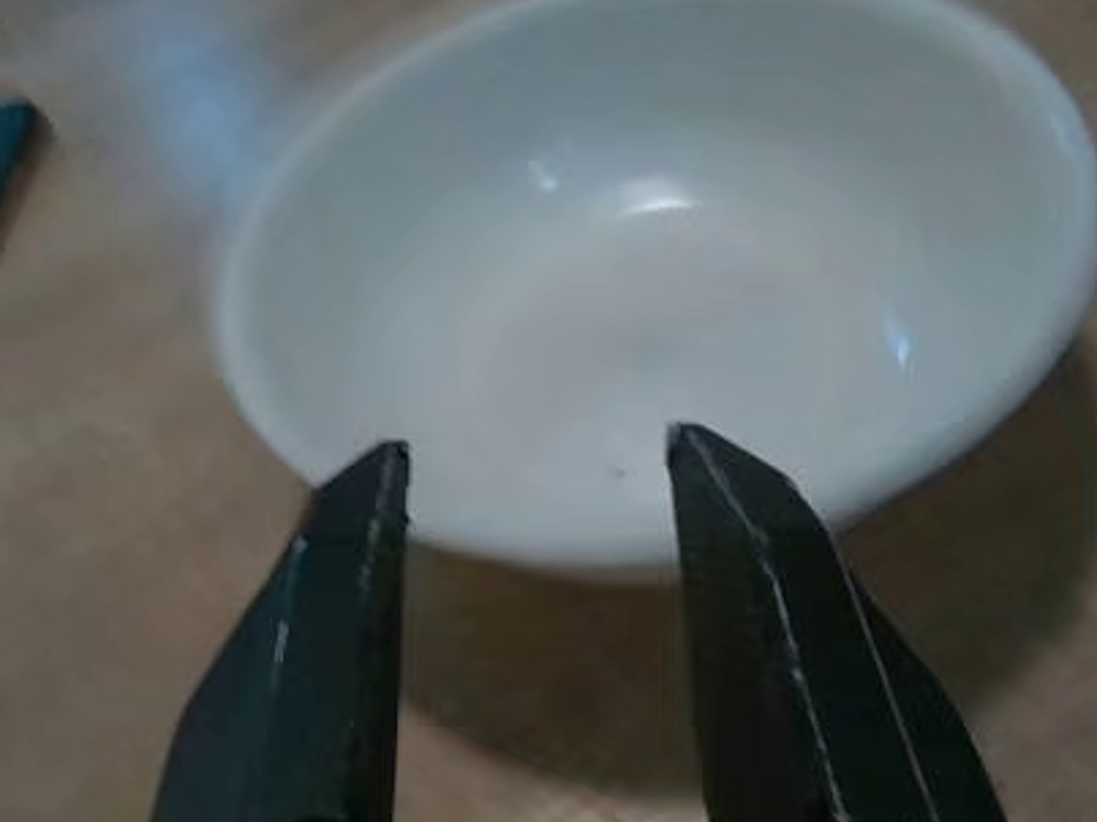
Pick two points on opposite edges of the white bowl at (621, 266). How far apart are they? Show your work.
Physical size ≈ 15.3 cm
Edges: (221, 364), (1094, 152)
Apparent size = √((1094 - 221)² + (364 - 152)²) = 898 px
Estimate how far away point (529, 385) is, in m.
0.231
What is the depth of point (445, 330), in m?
0.237
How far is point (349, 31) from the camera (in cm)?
36.3
